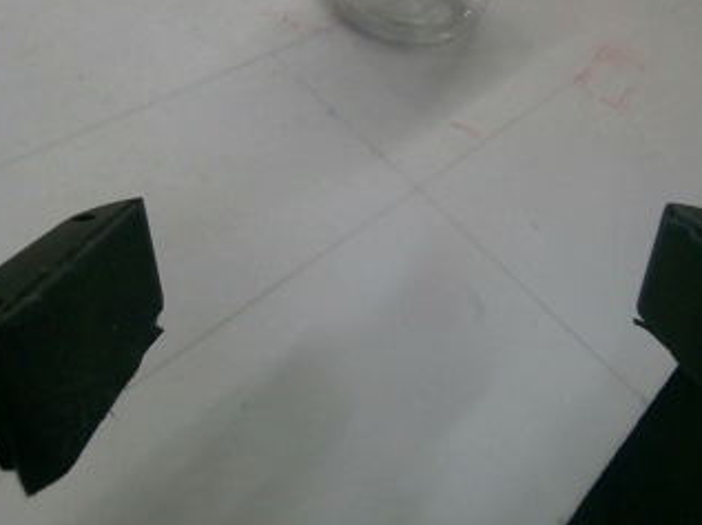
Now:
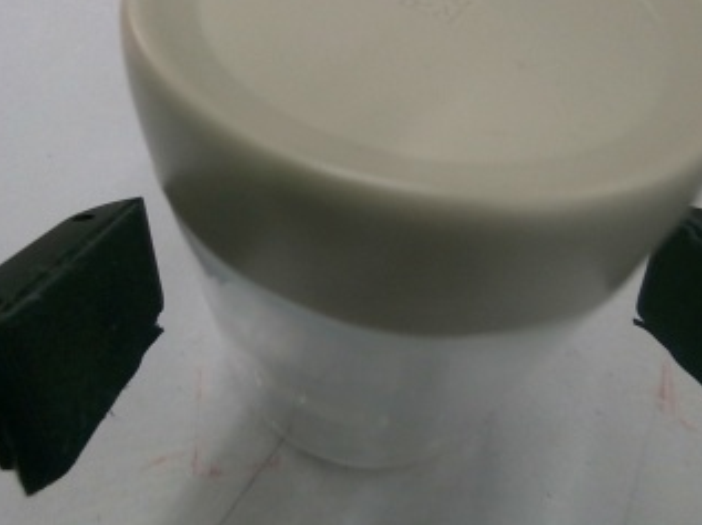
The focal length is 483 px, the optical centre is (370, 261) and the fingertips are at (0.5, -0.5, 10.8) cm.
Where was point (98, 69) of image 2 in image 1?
out of view
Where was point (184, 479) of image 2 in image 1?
[277, 22]
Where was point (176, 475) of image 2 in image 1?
[273, 20]
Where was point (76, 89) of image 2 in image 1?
out of view
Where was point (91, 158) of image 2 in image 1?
out of view
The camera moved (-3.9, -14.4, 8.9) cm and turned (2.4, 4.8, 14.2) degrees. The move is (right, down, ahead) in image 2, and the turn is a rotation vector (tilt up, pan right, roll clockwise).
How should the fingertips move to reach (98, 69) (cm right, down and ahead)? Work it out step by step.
Match in image 1: out of view, so can't triangulate
Depth by eye ≈ 21.8 cm
Right of the camera ≈ -12.4 cm
Down from the camera ≈ -8.8 cm
Offset = (right, down, depth) - fingertips = (-12.4, -8.8, 21.8) - (0.5, -0.5, 10.8) = (-12.9, -8.3, 11.0) cm
Is that point where the fingertips would close? no
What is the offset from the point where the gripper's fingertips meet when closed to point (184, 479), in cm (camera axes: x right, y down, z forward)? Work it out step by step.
Match in image 1: (277, 22)
Lens distortion: small
Without the rotation = (277, 22) rotated by (-2.4, -4.8, -14.2) degrees = (183, 76)
Shift in y = 76 - 479 = -403 px
Pixels from centre = 76 - 261 = -185 px
Depth = (focal length × move down - pixels from centre × move ahead) / shift = (483 × (-14.4) - (-185) × 8.9) / (-403) = (-6955.2 - (-1646.5)) / (-403) = -5308.7 / (-403) = 13.2 cm
Right of the camera = (x - centre x) × depth / focal length = (184 - 370) × 13.2 / 483 = -5.1 cm
Down from the camera = (y - centre y) × depth / focal length = (479 - 261) × 13.2 / 483 = 6.0 cm
Offset = (right, down, depth) - fingertips = (-5.1, 6.0, 13.2) - (0.5, -0.5, 10.8) = (-5.6, 6.5, 2.4) cm
Is that point where the fingertips would close? no
